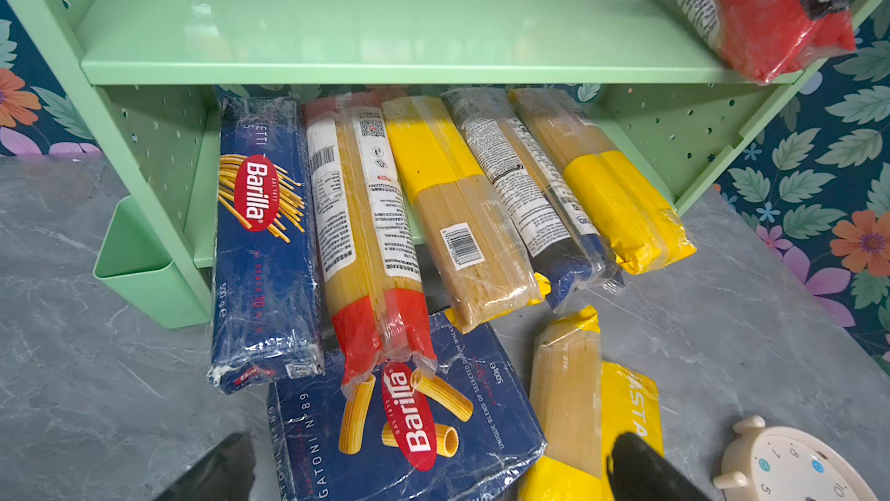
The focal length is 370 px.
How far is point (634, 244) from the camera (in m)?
0.32
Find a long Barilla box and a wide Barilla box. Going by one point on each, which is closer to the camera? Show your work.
Long Barilla box: at (263, 231), depth ~ 26.4 cm
Wide Barilla box: at (403, 441), depth ~ 29.2 cm
Compare the depths: 26.4 < 29.2
Closer to the camera: long Barilla box
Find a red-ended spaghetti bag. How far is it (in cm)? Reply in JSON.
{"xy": [771, 22], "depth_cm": 23.3}
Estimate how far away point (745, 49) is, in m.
0.24
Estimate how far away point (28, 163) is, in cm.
49.3
